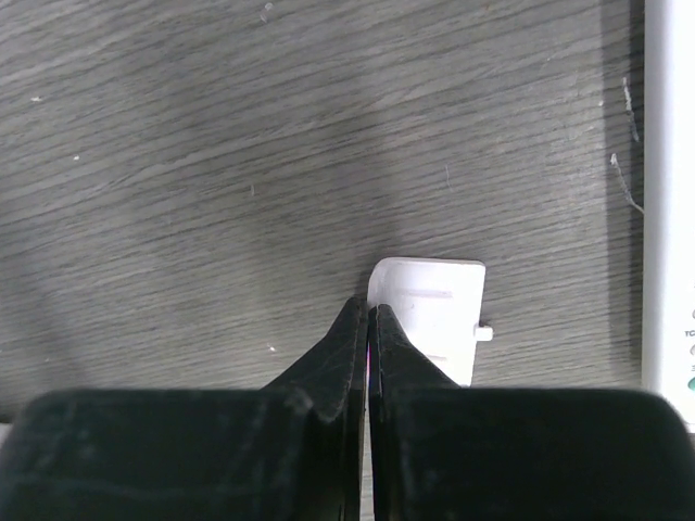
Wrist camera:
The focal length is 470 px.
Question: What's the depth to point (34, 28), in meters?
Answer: 0.132 m

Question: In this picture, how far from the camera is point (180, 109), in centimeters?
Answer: 13.5 cm

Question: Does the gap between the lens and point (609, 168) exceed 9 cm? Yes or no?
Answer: yes

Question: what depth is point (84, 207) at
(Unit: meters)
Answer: 0.153 m

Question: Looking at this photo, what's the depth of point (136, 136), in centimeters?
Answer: 14.1 cm

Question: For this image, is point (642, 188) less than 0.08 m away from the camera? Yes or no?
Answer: no

